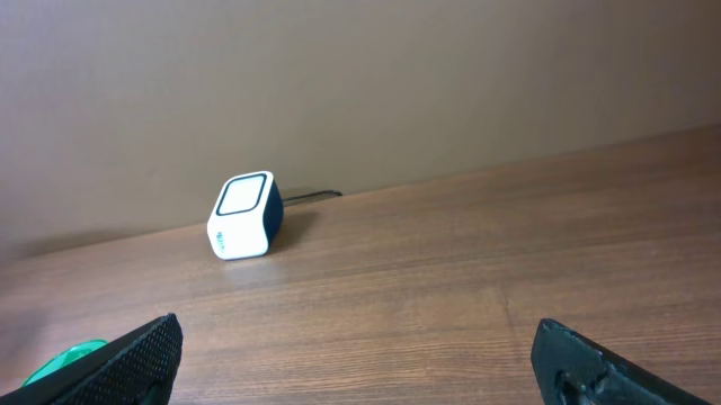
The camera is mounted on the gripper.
| sensor-to-spot at (504, 25) distance | 505 millimetres. |
| farther from camera (the spot at (194, 126) vs the spot at (127, 325)) | The spot at (194, 126). |
| which farther the spot at (393, 213) vs the spot at (711, 244) | The spot at (393, 213). |
| estimated 3D distance, the spot at (393, 213) to the spot at (450, 251) | 134 millimetres. |
| the spot at (450, 251) distance from viewpoint | 425 millimetres. |
